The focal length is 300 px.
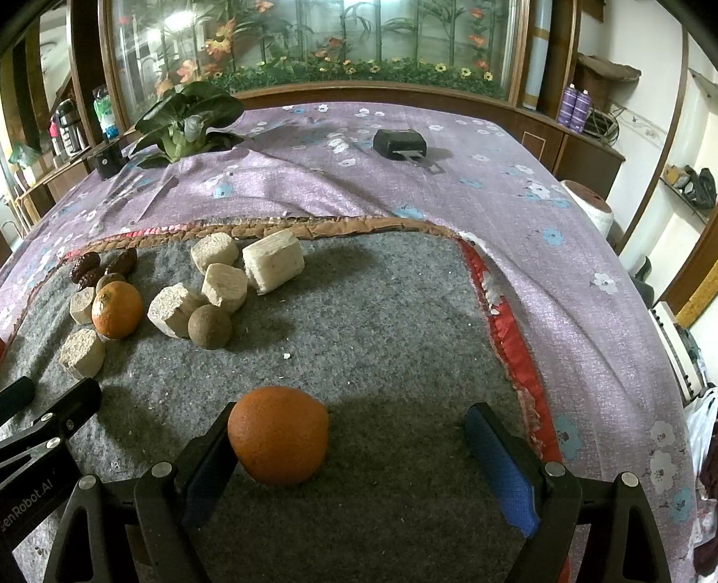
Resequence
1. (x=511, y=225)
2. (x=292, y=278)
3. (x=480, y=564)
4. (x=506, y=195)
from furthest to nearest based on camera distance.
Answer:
(x=506, y=195) > (x=511, y=225) > (x=292, y=278) > (x=480, y=564)

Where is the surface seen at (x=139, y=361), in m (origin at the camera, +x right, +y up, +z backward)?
(-0.117, -0.034, -0.124)

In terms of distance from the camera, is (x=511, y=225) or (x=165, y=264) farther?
(x=511, y=225)

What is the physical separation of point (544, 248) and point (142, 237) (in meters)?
0.32

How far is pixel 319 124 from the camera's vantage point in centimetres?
41.2

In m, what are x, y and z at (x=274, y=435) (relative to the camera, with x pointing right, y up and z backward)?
(-0.025, -0.041, -0.076)

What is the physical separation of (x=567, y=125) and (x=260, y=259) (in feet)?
4.72

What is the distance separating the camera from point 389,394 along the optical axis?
0.12 metres

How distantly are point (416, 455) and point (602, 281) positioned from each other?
7.88 inches

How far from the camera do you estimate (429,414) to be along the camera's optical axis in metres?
0.11

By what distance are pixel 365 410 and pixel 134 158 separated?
61.1 centimetres

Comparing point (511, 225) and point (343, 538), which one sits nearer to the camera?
point (343, 538)

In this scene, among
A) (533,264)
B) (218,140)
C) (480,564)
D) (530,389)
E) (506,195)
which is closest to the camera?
(480,564)

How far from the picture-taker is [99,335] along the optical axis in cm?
13.4

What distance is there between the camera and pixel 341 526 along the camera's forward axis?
0.08m

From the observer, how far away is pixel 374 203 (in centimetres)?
23.2

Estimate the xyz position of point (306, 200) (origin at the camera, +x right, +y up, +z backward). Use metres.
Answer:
(-0.041, 0.074, -0.229)

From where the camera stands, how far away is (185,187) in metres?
0.27

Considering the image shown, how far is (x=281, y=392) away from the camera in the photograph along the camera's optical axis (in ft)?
0.29

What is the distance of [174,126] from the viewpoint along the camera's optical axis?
289 millimetres

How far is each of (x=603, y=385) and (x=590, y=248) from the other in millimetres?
141

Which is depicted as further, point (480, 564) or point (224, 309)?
point (224, 309)

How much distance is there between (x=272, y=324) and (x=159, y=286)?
8.9cm
